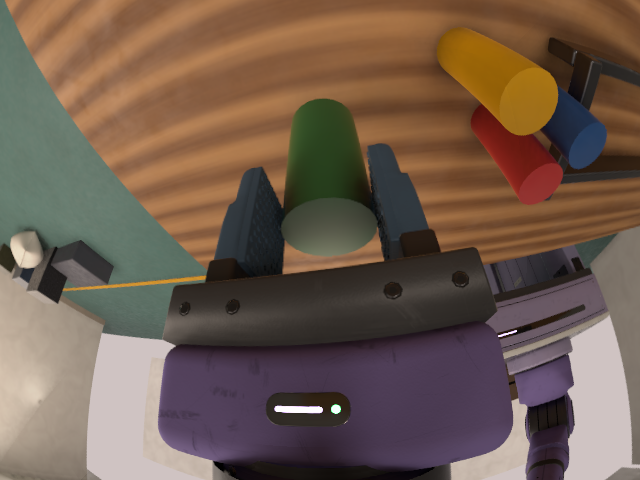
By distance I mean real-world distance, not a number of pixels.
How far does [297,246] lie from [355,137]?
0.076 m

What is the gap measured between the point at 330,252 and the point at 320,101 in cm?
10.5

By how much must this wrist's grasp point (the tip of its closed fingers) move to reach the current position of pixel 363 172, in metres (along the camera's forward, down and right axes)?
(0.006, -0.008, 0.022)

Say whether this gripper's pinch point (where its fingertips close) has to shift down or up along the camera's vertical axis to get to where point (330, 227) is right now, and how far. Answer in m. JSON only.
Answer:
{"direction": "down", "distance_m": 0.021}

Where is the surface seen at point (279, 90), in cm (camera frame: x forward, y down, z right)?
(20.2, -13.0, -3.5)

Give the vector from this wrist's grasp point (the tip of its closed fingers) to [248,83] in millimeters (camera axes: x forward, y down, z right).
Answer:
(66, -107, -62)

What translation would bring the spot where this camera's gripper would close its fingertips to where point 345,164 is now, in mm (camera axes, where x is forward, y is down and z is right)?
(-2, -10, 12)

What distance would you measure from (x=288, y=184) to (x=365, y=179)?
1.56 inches

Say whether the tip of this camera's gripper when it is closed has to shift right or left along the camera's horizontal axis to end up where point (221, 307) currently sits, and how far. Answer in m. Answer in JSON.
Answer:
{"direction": "left", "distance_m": 0.029}

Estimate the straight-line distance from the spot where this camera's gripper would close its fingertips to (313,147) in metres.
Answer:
0.023

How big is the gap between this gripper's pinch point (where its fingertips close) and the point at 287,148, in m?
0.145

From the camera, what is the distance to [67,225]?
1442 mm

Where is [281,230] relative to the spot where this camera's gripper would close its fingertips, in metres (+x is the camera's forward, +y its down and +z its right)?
(0.001, 0.023, -0.020)

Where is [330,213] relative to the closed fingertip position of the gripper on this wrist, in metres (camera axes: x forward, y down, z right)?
(-0.009, 0.015, 0.004)

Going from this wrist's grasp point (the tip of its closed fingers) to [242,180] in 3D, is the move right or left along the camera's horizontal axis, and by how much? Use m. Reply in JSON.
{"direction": "left", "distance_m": 0.036}

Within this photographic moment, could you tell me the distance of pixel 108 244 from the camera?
1670 mm

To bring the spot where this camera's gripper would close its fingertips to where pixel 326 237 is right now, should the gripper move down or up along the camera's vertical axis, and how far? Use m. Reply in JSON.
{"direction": "down", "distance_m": 0.026}

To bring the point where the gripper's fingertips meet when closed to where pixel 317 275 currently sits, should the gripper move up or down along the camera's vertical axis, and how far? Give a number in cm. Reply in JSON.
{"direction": "down", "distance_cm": 3.7}

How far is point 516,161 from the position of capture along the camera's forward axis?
16.3 centimetres

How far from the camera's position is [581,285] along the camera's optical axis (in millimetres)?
427
